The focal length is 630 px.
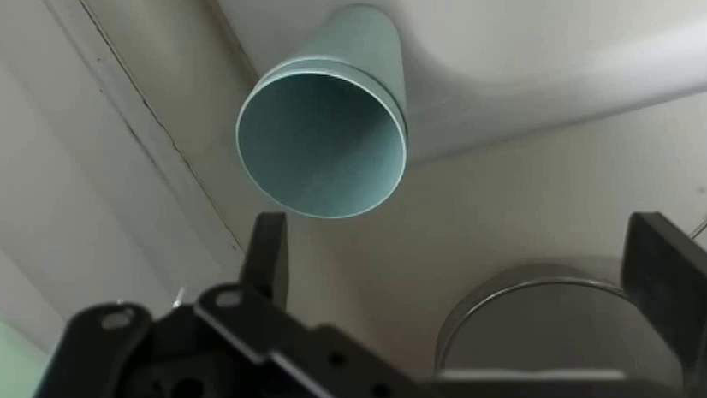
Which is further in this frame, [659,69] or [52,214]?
[659,69]

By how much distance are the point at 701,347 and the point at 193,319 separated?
10.2cm

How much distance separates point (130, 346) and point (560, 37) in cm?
38.7

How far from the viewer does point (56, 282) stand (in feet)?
1.02

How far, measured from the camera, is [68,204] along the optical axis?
1.092 feet

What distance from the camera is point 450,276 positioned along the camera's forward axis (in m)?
0.56

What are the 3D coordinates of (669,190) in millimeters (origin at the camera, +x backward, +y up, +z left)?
(-468, 7, -232)

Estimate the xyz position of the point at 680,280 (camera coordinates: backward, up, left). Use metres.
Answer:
(-0.138, -0.017, -0.070)

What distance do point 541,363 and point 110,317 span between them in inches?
20.80

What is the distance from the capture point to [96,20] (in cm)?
37.7

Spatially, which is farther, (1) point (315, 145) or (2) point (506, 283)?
(2) point (506, 283)

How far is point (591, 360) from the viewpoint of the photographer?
1.841 ft

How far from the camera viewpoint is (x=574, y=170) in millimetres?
474

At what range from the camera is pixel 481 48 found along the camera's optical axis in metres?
0.43

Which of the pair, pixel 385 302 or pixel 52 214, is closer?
pixel 52 214

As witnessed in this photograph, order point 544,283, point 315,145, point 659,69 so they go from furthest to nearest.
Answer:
1. point 544,283
2. point 659,69
3. point 315,145

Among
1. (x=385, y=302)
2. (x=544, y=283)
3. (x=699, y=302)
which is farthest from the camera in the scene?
(x=385, y=302)

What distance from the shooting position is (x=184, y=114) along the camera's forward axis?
1.373 feet

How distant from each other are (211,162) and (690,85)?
32.8 cm

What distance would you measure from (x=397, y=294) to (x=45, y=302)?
0.34 meters

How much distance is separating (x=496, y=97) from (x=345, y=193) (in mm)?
158

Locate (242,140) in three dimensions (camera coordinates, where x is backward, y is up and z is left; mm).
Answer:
(-328, 31, 59)

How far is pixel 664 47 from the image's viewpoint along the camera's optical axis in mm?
411
